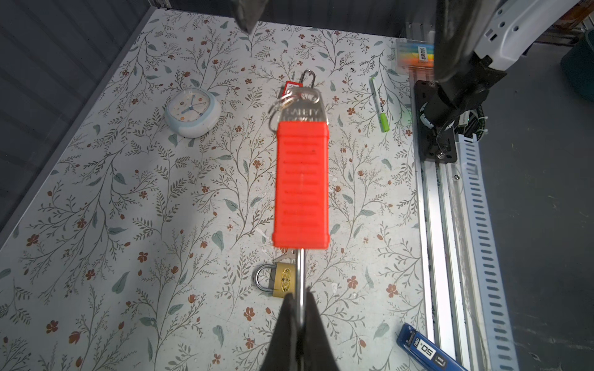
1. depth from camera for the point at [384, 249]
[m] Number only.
0.359
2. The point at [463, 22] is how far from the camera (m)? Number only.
0.077
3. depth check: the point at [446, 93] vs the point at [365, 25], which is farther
point at [365, 25]
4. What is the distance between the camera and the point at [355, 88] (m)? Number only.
0.491
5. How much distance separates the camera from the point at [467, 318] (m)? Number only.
0.322
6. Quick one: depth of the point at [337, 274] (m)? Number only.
0.344
